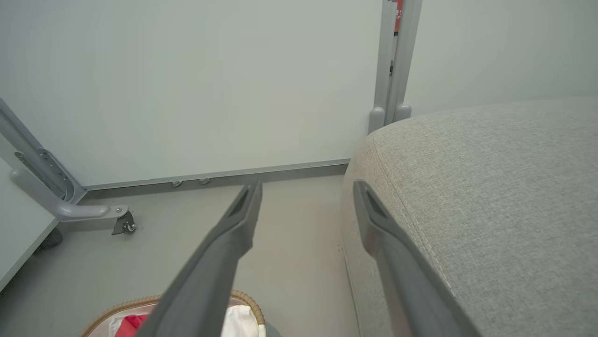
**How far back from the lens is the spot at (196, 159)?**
approx. 0.678 m

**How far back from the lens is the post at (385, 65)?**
approx. 0.532 m

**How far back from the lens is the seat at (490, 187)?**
approx. 0.204 m

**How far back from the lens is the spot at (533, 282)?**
approx. 0.144 m

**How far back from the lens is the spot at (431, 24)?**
approx. 0.479 m

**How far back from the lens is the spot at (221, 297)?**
approx. 0.067 m

